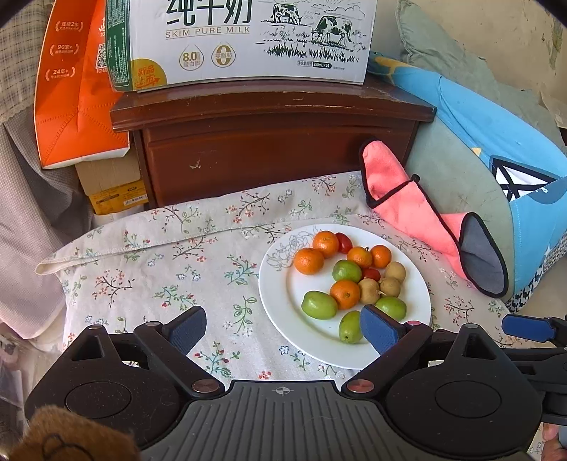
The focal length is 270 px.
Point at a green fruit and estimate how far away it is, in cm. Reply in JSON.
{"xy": [318, 304], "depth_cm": 24.9}
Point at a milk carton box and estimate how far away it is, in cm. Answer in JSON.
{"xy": [160, 44], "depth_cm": 22.4}
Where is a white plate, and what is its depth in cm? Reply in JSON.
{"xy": [284, 287], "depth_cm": 28.1}
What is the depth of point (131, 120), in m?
0.233
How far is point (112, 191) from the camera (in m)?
0.422
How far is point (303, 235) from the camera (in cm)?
33.8
